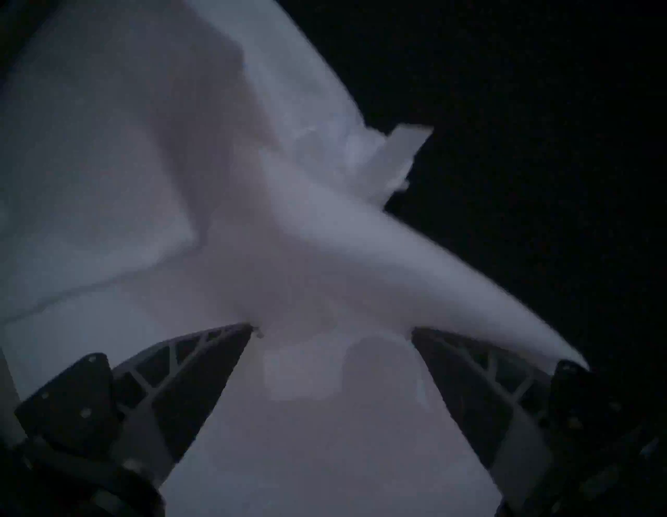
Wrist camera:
Q1. I'm trying to tell which is farther from the camera, the spot at (112, 422) or the spot at (462, 416). Use a full sentence.
A1. Ranking the spot at (112, 422) and the spot at (462, 416) by depth, the farther comes out as the spot at (462, 416).

Q2. distance the spot at (471, 382) and the spot at (112, 422)
A rough figure will do. Use a full sentence.
A2. The distance of the spot at (471, 382) from the spot at (112, 422) is about 10 cm.

Q3. Can you estimate how far the spot at (462, 416) is from the spot at (513, 387)? A rough figure will do. Use a full sentence.
A3. The Euclidean distance from the spot at (513, 387) to the spot at (462, 416) measures 2 cm.

